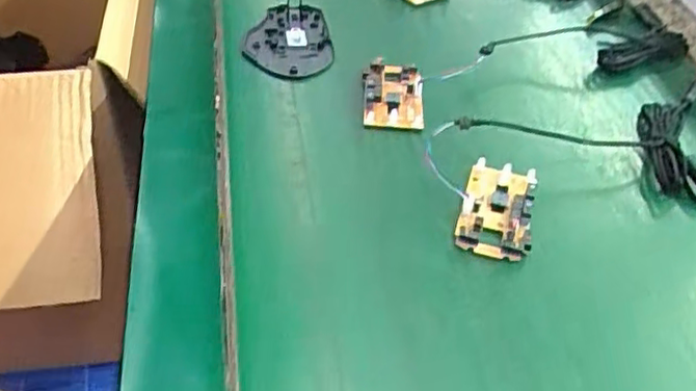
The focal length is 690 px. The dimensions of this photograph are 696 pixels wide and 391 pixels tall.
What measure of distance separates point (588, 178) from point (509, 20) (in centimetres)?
25.1

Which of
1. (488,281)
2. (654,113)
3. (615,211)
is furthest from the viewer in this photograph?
(654,113)

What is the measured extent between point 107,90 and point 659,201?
434 mm

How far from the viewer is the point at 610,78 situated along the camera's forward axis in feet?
2.003

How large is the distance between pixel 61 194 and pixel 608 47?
47.3cm

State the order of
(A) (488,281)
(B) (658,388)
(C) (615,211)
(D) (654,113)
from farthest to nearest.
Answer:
(D) (654,113), (C) (615,211), (A) (488,281), (B) (658,388)

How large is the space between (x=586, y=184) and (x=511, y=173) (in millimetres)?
62

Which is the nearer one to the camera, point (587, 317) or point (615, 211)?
point (587, 317)

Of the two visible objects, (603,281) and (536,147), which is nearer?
(603,281)

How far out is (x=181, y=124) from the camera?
51.3cm

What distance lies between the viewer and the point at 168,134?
508 mm

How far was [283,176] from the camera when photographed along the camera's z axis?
47.3 centimetres

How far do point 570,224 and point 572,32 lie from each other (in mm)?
240

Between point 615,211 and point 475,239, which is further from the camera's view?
point 615,211

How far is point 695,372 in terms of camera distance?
375 mm

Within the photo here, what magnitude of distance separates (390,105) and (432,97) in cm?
3.5

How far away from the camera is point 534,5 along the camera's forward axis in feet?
2.352

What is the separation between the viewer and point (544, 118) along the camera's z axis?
1.785 feet

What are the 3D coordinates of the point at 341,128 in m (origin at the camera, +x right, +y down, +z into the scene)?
(-0.005, -0.049, 0.507)

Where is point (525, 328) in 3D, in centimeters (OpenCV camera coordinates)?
(10.1, 7.6, 39.6)

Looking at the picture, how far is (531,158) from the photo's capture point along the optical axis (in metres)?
0.494

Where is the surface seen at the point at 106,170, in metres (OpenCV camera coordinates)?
(-0.195, -0.021, 0.559)

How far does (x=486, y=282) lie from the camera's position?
0.420 m
